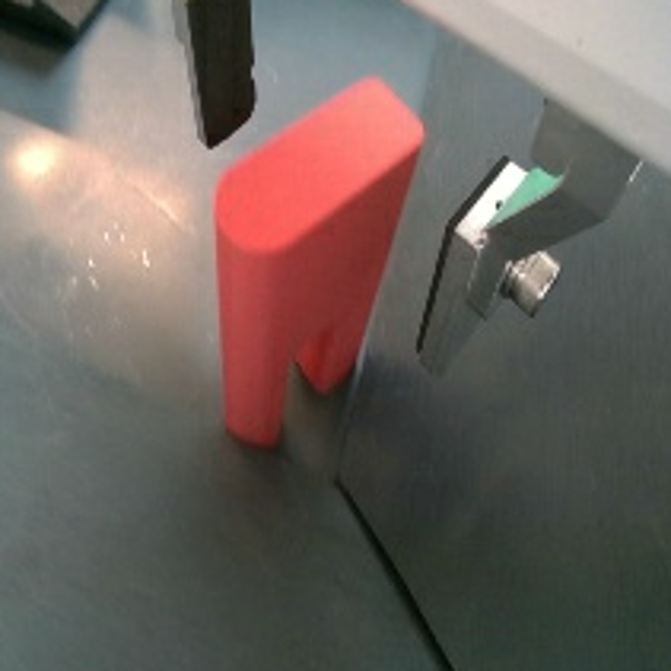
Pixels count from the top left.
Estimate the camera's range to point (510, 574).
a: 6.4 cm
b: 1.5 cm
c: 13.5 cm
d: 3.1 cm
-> c
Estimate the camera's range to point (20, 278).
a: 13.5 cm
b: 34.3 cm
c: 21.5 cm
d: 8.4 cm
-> c
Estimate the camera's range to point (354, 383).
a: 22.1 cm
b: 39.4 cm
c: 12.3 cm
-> a
